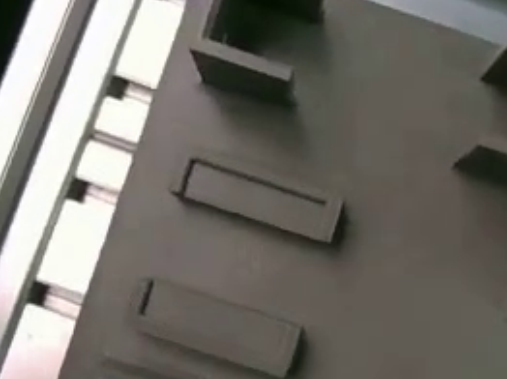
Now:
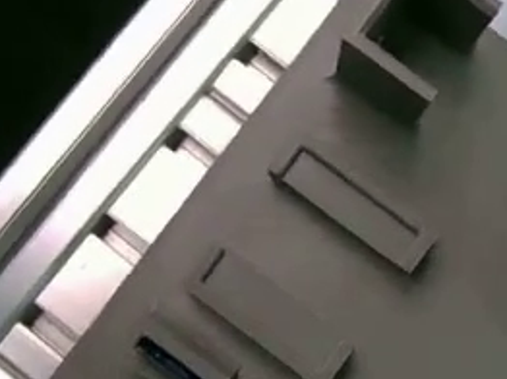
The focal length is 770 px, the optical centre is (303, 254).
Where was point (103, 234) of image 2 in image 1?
[40, 300]
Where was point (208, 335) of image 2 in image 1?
[165, 361]
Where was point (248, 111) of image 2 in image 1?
[135, 140]
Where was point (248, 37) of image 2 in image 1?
[112, 71]
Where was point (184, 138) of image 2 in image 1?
[85, 185]
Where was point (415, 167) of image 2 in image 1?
[305, 142]
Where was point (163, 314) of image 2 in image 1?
[115, 357]
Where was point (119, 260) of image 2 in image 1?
[61, 319]
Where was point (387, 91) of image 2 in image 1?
[252, 82]
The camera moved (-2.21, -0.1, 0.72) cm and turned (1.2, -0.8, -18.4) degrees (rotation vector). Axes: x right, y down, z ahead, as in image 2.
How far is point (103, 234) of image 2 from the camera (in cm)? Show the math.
In image 1: (40, 300)
Lens distortion: small
Corrected for the turn = (40, 300) rotated by (-1.2, 0.8, 18.4) degrees = (48, 232)
Disparity in x = 48 − 103 = -55 px
Pixels from centre = 48 − 303 = -255 px
Depth = (focal length × move right − pixels from centre × move ahead) / disparity = (770 × (-2.21) − (-255) × 0.72) / (-55) = (-1701.7 − (-183.6)) / (-55) = -1518.1 / (-55) = 27.6 cm
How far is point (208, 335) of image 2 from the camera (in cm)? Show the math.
In image 1: (165, 361)
Lens distortion: small
Corrected for the turn = (165, 361) rotated by (-1.2, 0.8, 18.4) degrees = (146, 330)
Disparity in x = 146 − 208 = -62 px
Pixels from centre = 146 − 303 = -157 px
Depth = (focal length × move right − pixels from centre × move ahead) / disparity = (770 × (-2.21) − (-157) × 0.72) / (-62) = (-1701.7 − (-113.04)) / (-62) = -1588.66 / (-62) = 25.6 cm
